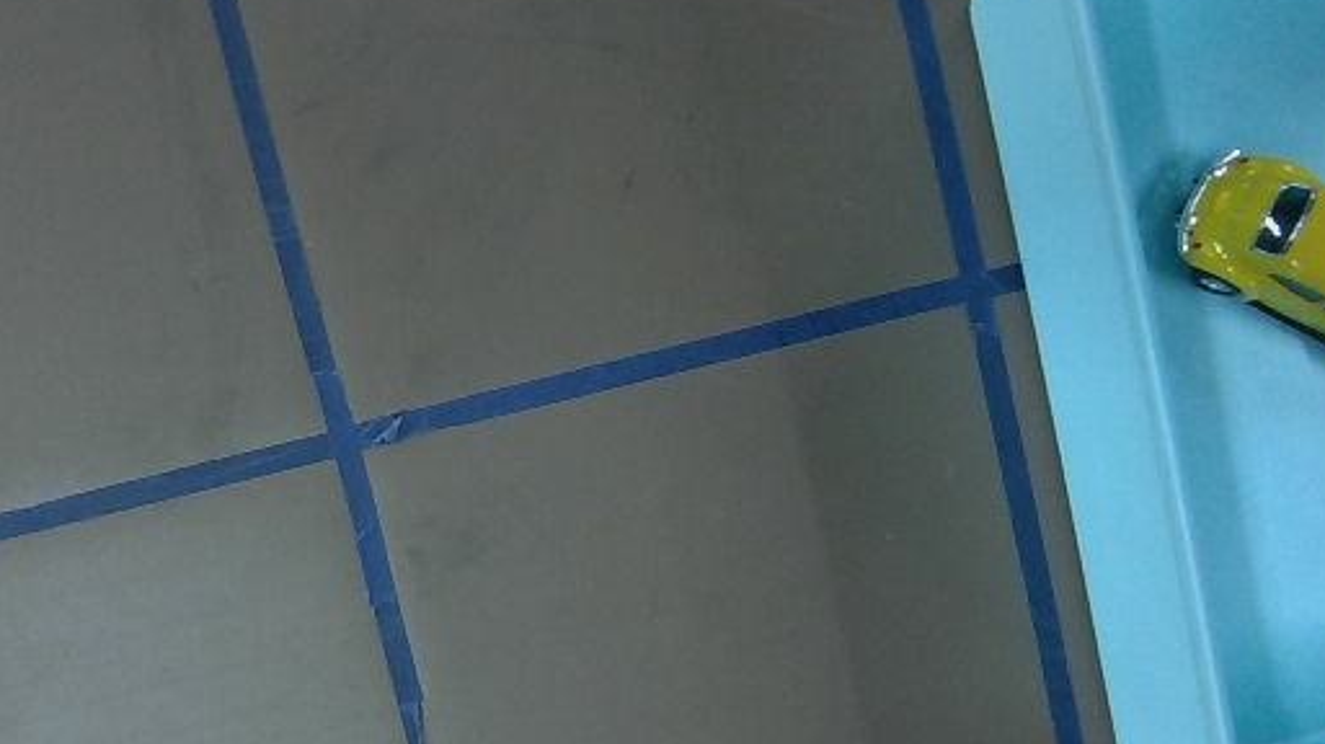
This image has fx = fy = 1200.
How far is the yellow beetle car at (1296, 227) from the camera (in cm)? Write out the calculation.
Actual span ≈ 4.5 cm
Opposite edges: (1259, 306), (1319, 180)
Span in pixels = √((1319 - 1259)² + (306 - 180)²) = 140 px
Distance from the camera = focal length × actual span / span in pixels = 1200 × 4.5 / 140 = 38.6 cm
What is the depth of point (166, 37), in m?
0.43
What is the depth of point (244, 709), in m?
0.45
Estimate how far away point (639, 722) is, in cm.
45.4
